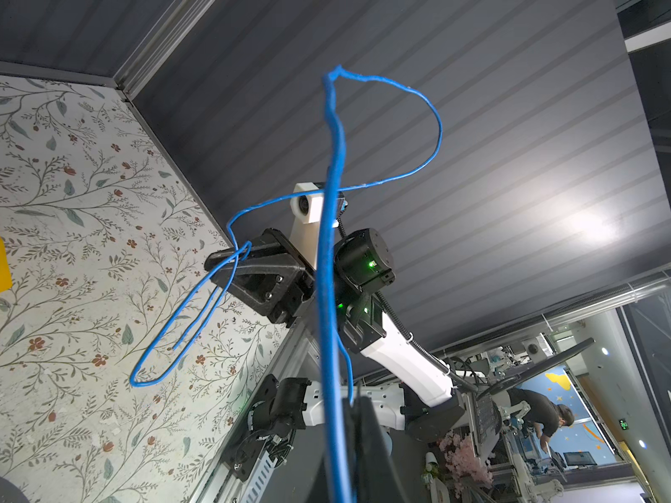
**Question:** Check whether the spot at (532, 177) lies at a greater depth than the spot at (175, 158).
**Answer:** No.

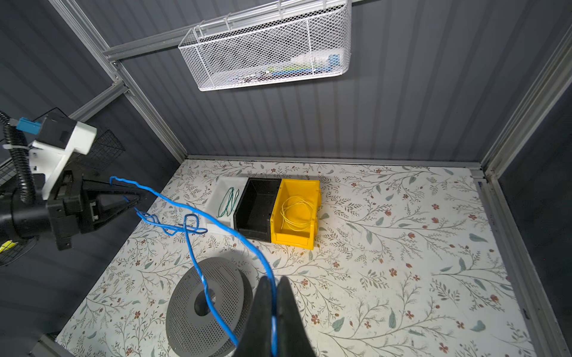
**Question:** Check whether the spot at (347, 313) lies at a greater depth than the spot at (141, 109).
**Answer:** No.

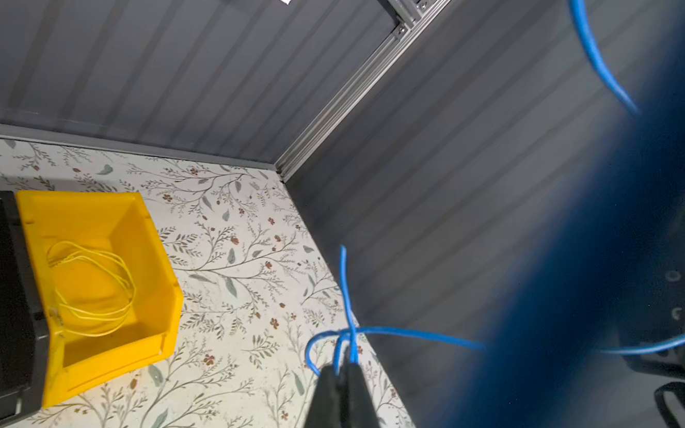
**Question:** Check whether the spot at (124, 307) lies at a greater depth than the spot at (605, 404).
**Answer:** No.

